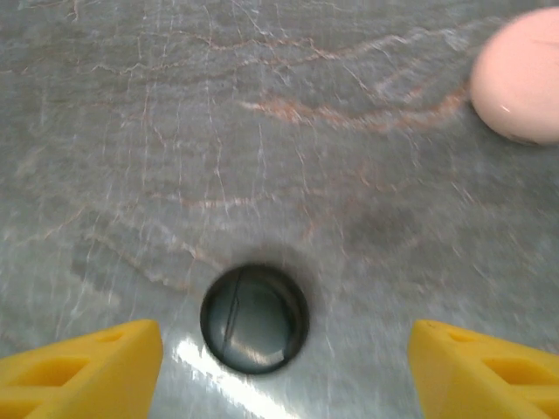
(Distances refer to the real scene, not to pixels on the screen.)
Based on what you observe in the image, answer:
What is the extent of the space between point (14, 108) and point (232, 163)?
0.158 meters

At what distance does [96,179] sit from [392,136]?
0.532 feet

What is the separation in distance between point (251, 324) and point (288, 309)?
17 millimetres

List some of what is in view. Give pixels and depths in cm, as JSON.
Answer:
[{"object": "pink case", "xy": [520, 78], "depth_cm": 12.4}, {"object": "black round charging case", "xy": [254, 319], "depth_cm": 14.3}]

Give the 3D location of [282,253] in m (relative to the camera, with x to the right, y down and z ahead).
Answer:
(0.000, 0.022, 0.162)

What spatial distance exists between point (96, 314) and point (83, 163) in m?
0.087

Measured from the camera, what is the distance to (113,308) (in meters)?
0.185

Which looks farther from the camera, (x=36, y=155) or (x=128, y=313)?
(x=36, y=155)

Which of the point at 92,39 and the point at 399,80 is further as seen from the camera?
the point at 92,39

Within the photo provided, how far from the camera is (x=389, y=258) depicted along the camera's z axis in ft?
0.489

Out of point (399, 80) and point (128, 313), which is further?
point (128, 313)

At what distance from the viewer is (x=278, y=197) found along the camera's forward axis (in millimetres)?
165

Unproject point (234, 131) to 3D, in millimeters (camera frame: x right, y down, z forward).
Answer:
(-25, -38, 173)

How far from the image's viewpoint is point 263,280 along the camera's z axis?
145 millimetres

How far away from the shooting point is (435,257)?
14.4 centimetres

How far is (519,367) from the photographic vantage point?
0.070m

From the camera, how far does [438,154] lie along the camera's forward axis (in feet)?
0.483

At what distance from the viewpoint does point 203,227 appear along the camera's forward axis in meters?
0.174
